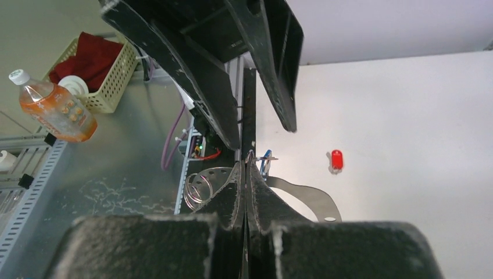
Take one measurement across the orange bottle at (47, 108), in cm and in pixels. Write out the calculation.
Actual span ≈ 9.2 cm
Edge pixels: (38, 120), (64, 88)
Span in pixels = √((64 − 38)² + (120 − 88)²) = 41 px
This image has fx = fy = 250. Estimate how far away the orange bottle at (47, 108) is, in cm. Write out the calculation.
Depth = focal length × actual span ÷ span in pixels = 250 × 9.2 ÷ 41 = 56.1 cm
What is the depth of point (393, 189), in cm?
48.5
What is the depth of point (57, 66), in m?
0.717
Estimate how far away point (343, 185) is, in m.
0.502
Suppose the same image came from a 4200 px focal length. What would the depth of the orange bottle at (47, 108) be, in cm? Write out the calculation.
Depth = focal length × actual span ÷ span in pixels = 4200 × 9.2 ÷ 41 = 942.4 cm
